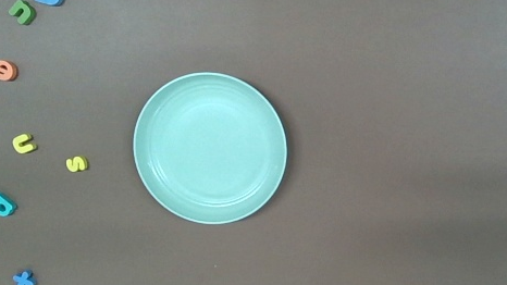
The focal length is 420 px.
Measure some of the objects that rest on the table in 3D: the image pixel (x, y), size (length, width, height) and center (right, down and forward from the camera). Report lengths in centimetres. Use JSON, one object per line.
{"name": "turquoise plate", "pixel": [209, 148], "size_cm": [19.5, 19.4, 2.1], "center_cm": [-5.5, 1.0, 56.9]}

